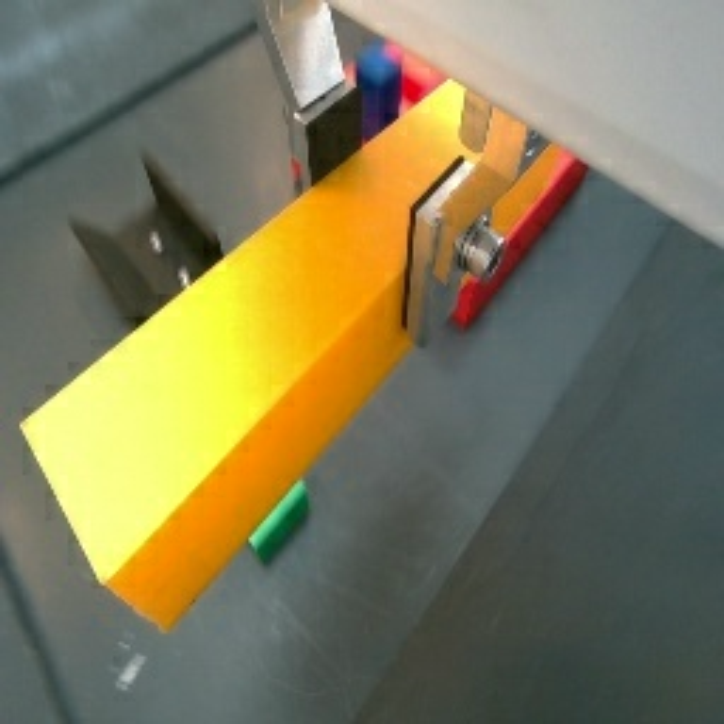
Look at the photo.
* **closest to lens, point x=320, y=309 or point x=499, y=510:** point x=320, y=309
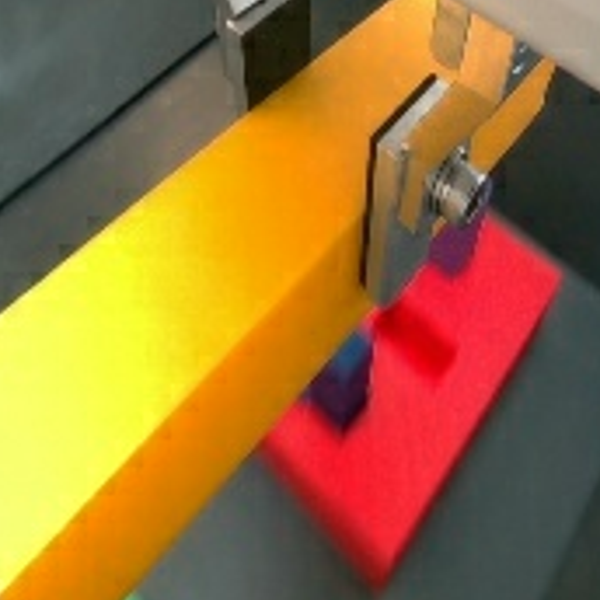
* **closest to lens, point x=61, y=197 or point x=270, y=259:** point x=270, y=259
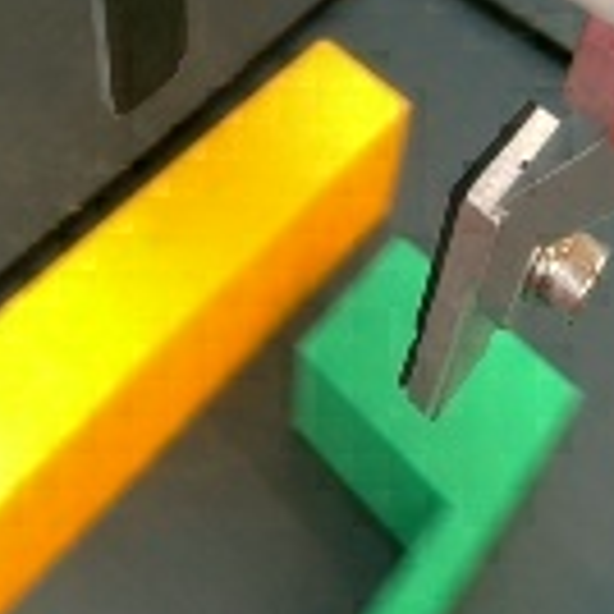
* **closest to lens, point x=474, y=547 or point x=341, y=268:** point x=474, y=547
